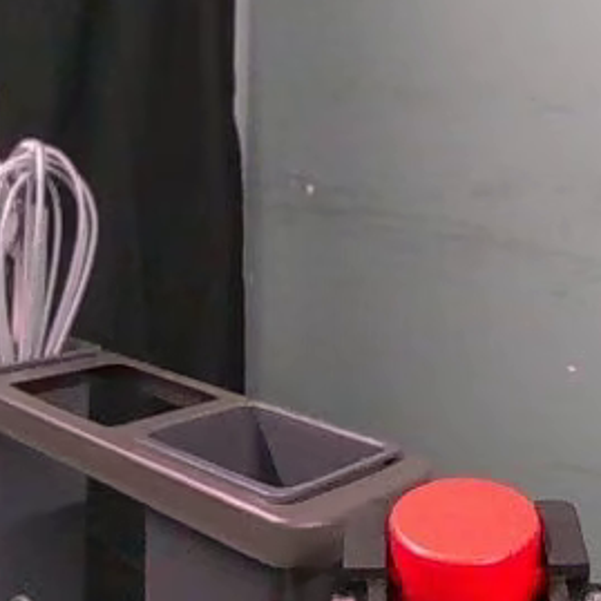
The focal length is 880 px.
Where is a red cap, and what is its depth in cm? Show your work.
Location: (463, 535)
Endpoints: (389, 574), (544, 574)
Size in the image = 544 - 389 = 155 px
Physical size: about 2.4 cm
Distance from the camera = focal length * physical size / size in the image = 880 * 2.4 / 155 = 13.6 cm
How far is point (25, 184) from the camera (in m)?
0.34
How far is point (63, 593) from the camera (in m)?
0.35
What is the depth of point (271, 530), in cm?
21.4
